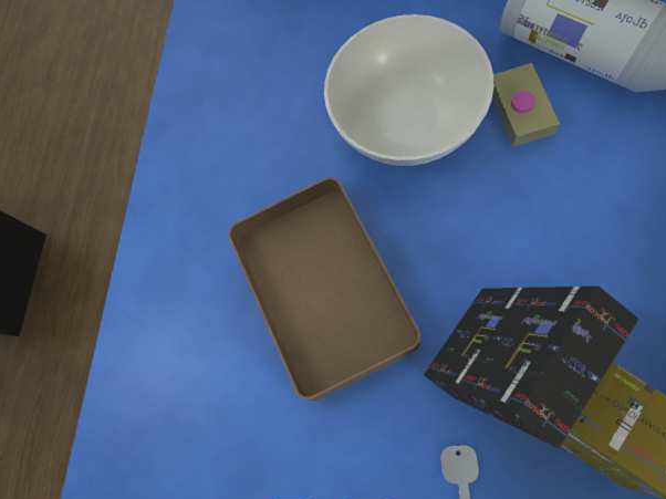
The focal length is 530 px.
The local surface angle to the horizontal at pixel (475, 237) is 0 deg.
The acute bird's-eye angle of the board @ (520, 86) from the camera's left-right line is 75 deg.
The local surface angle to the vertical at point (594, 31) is 41 deg.
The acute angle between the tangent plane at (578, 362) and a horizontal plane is 23 deg.
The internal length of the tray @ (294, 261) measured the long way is 0.164 m.
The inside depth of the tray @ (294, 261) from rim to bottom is 0.026 m.
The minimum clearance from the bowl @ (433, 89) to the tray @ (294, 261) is 0.030 m.
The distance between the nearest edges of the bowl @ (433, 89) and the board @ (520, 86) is 0.021 m.
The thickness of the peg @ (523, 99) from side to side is 0.020 m.
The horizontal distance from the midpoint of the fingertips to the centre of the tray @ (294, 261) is 0.142 m.
